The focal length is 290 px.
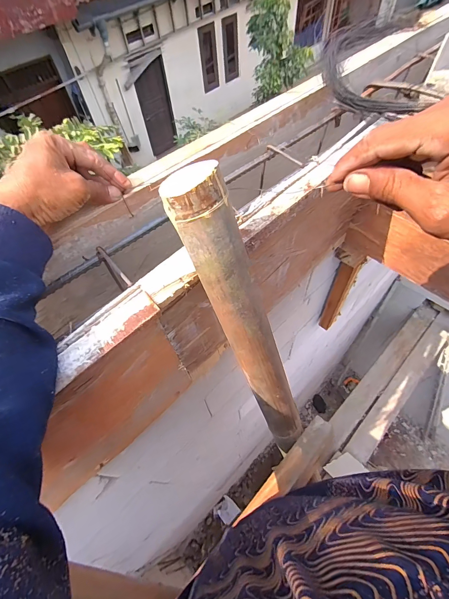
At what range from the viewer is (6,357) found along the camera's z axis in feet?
0.688

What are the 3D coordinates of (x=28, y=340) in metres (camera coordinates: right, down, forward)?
(-0.156, 0.033, 0.234)

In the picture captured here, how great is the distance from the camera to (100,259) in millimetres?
343

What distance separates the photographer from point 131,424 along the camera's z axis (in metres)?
0.457

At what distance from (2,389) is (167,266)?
17.3 centimetres

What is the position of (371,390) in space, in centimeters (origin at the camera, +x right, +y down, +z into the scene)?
(105.0, 65.1, 209.9)

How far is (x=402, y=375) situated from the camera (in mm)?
2207

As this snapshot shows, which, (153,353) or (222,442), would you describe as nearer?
(153,353)

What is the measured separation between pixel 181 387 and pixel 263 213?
12.98 inches

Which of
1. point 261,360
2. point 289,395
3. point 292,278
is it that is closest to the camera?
point 261,360

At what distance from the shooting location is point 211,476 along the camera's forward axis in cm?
214.2

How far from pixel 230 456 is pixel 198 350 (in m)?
2.113

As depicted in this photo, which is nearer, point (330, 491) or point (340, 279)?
point (330, 491)

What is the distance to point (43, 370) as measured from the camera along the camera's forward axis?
0.237m

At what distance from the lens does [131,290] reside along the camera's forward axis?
0.297 meters

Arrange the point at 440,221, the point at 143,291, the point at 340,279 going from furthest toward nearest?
the point at 340,279, the point at 143,291, the point at 440,221

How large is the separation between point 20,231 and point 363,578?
1.203 ft

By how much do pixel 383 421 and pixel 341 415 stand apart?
29.7 centimetres

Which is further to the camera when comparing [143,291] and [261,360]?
[261,360]

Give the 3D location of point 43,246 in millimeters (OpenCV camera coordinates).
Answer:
(-176, -51, 285)

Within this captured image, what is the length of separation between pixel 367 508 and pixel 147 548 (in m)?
2.138

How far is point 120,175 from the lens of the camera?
1.108ft

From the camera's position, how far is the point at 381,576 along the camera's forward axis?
7.51 inches
